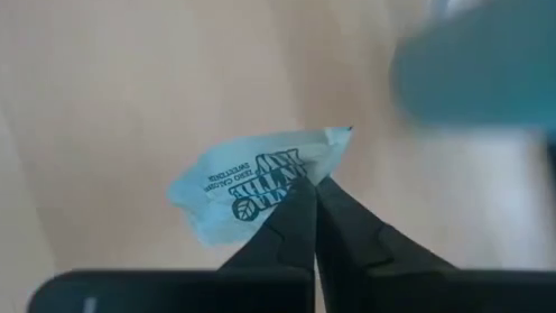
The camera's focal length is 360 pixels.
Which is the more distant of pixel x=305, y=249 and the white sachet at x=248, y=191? The white sachet at x=248, y=191
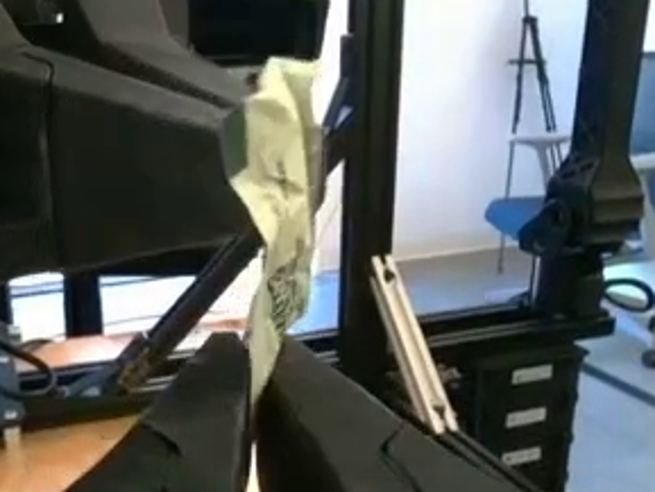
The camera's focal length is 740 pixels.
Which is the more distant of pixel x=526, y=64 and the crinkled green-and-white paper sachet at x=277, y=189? Pixel x=526, y=64
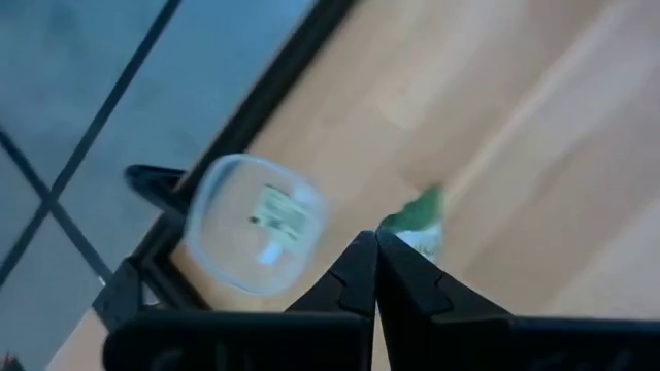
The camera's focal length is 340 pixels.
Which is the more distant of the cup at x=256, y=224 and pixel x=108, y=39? Pixel x=108, y=39
